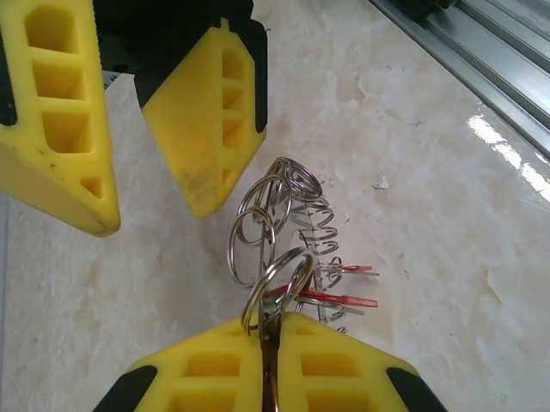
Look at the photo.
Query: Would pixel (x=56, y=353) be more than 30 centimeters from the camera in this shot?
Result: yep
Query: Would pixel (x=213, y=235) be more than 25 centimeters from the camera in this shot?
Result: yep
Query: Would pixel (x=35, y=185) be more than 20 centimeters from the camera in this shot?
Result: nope
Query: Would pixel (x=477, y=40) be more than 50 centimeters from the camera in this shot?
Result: nope
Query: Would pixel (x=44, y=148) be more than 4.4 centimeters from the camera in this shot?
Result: yep
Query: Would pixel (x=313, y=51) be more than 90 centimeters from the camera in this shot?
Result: nope
